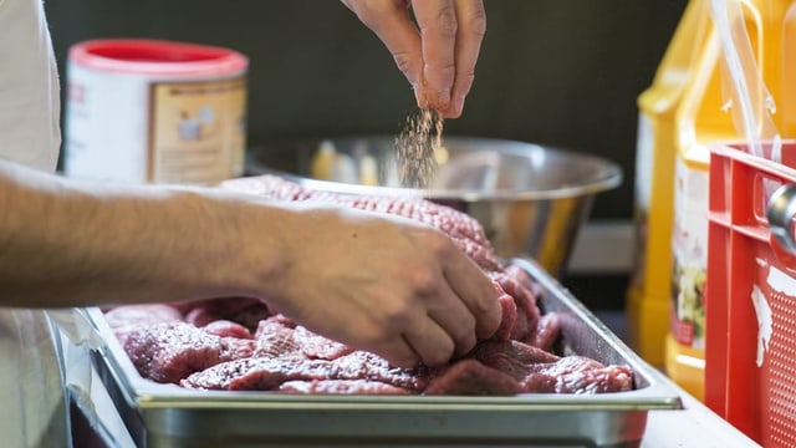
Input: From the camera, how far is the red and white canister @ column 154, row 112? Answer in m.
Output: about 1.807 m
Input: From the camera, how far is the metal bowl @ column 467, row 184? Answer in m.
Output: about 1.919 m
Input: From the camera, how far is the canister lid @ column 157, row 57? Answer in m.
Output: about 1.900 m
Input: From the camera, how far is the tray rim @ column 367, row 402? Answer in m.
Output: about 1.230 m
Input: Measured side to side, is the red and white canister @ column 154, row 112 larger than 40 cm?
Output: nope
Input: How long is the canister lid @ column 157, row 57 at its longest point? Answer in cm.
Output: about 15.4 cm
